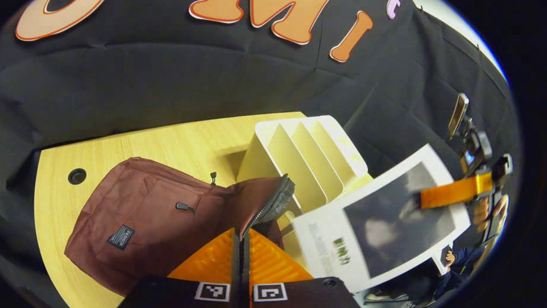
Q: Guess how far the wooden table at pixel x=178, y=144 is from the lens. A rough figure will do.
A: Its depth is about 0.49 m.
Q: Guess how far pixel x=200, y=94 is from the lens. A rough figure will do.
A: Its depth is about 0.46 m.
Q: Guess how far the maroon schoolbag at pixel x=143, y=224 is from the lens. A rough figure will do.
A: Its depth is about 0.22 m.
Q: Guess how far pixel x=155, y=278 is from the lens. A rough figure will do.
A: Its depth is about 0.05 m.
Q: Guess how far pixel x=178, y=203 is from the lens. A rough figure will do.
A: Its depth is about 0.29 m.
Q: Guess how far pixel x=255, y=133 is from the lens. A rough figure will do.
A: Its depth is about 0.39 m.
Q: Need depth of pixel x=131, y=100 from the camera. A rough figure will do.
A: Close to 0.33 m.
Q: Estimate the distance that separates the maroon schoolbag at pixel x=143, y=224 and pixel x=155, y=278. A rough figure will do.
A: Somewhere around 0.23 m.
